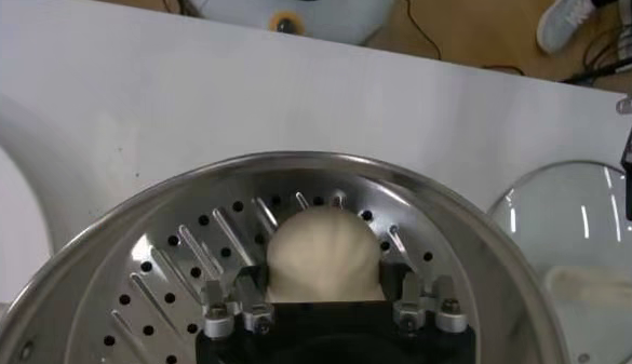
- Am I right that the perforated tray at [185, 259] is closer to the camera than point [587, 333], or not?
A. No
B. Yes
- B
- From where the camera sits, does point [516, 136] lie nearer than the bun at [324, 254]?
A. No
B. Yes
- A
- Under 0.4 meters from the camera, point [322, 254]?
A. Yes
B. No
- A
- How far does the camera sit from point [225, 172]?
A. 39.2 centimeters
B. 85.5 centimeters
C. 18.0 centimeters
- C
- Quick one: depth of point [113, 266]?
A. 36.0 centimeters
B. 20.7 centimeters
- B
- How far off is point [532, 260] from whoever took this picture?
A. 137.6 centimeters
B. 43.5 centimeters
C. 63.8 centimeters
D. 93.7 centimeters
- B
